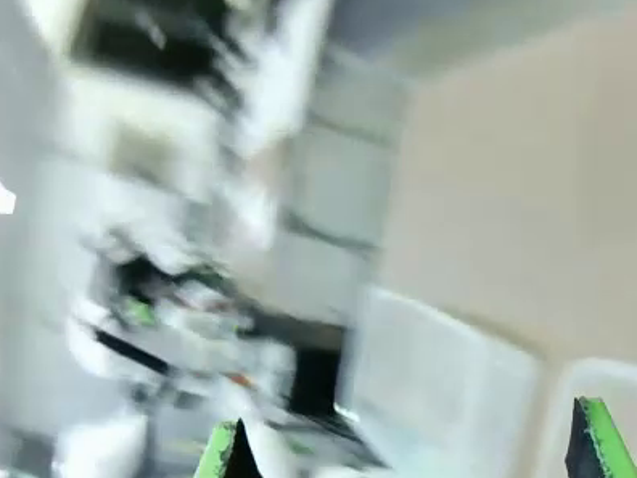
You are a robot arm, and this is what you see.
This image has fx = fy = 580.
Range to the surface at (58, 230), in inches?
186.7 in
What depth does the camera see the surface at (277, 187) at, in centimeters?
229.6 cm
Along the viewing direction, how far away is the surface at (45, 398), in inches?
183.4 in
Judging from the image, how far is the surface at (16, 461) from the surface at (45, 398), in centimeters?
62.5 cm
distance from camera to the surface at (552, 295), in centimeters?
63.8 cm
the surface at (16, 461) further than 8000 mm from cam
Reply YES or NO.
NO
